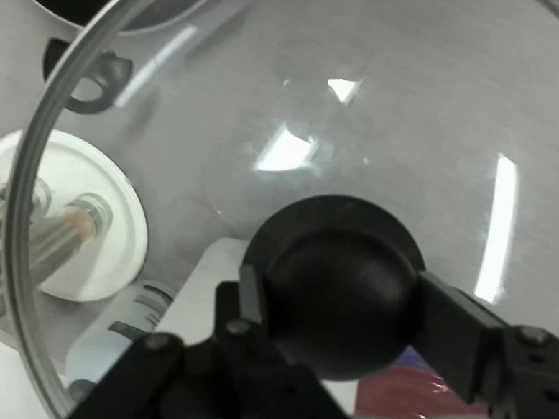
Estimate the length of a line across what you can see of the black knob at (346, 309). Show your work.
Real span ≈ 6.0 cm
Endpoints: (316, 196), (365, 377)
Apparent span = √((365 − 316)² + (377 − 196)²) = 188 px
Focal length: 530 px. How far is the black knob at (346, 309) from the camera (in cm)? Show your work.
Depth = focal length × real span / apparent span = 530 × 6.0 / 188 = 16.9 cm
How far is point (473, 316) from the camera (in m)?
0.132
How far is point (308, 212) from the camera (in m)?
0.171
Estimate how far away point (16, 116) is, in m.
0.629
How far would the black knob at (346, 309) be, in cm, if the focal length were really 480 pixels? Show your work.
Depth = focal length × real span / apparent span = 480 × 6.0 / 188 = 15.3 cm
